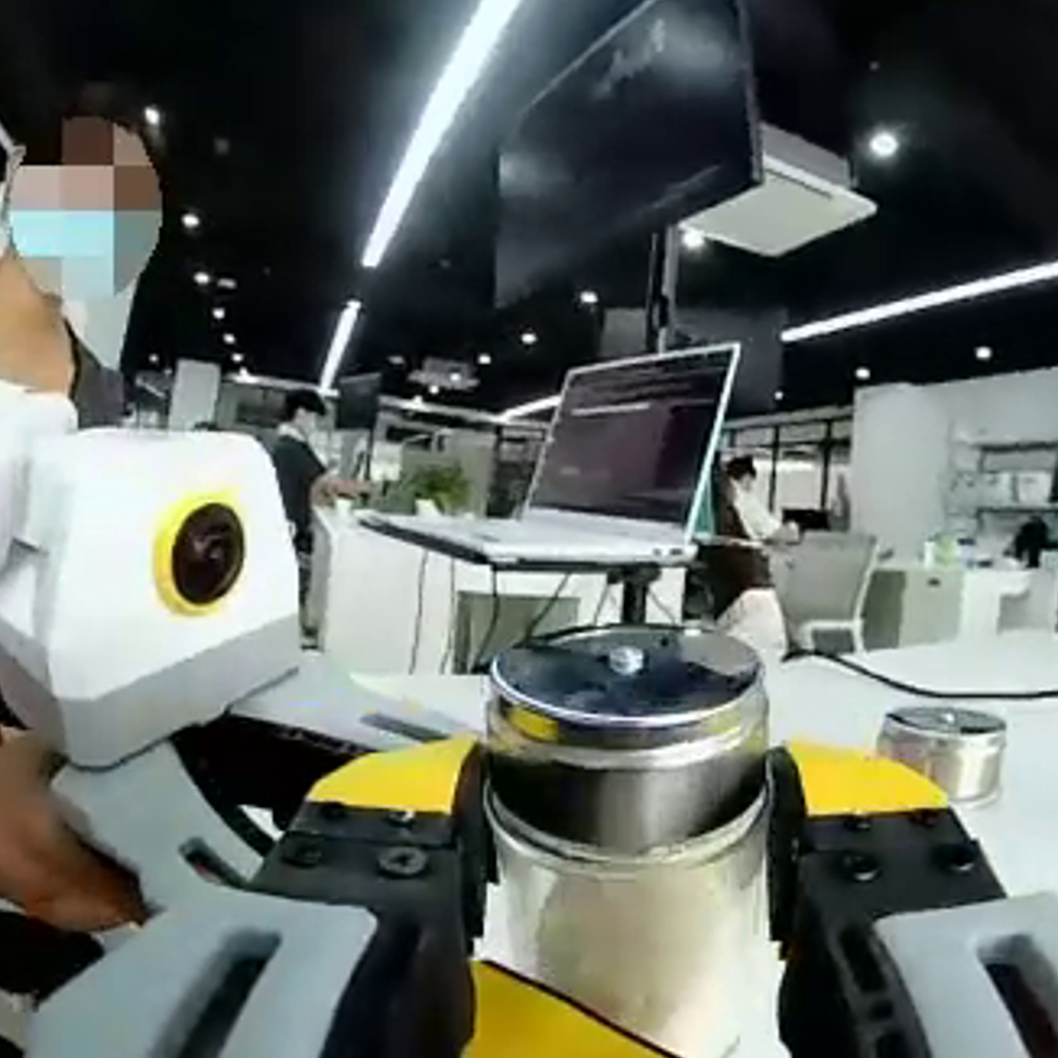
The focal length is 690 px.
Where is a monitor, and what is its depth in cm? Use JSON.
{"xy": [640, 423], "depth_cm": 85.6}
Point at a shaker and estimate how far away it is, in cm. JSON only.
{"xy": [624, 731], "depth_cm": 9.3}
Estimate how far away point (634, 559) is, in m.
0.68
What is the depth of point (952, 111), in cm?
285.4
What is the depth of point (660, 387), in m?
0.86
